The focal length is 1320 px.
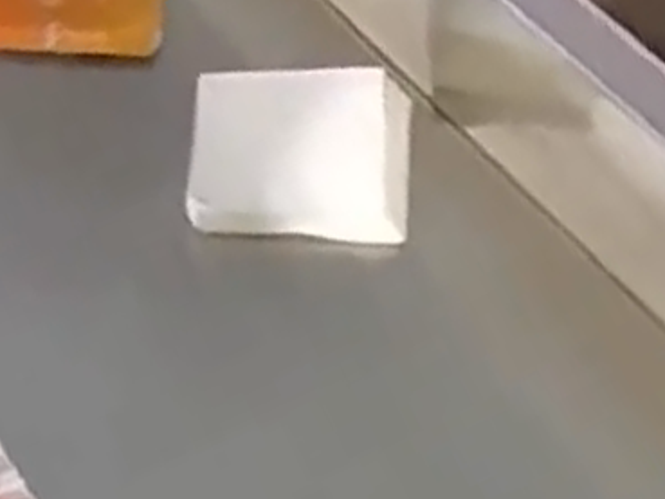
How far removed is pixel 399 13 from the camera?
717 mm

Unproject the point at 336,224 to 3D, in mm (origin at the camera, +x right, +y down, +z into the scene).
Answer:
(1, -12, 651)

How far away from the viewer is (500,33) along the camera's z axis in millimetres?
700

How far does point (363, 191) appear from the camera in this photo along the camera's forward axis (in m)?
0.648

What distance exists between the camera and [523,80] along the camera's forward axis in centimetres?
70.1

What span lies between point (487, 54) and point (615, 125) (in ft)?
0.246

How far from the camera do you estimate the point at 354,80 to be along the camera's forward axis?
0.664 metres

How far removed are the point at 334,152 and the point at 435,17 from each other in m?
0.114

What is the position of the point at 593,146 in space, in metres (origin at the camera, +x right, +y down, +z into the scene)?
(0.131, -0.053, 0.691)

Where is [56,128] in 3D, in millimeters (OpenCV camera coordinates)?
(-148, -65, 701)

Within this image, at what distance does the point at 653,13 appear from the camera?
1.134 metres

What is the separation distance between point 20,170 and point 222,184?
13.2cm

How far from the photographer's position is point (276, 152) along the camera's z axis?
0.645 metres

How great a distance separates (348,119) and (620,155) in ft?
0.465

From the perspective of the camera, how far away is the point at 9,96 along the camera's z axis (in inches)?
27.96

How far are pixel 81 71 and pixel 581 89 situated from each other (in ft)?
0.858

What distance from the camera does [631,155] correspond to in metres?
0.684
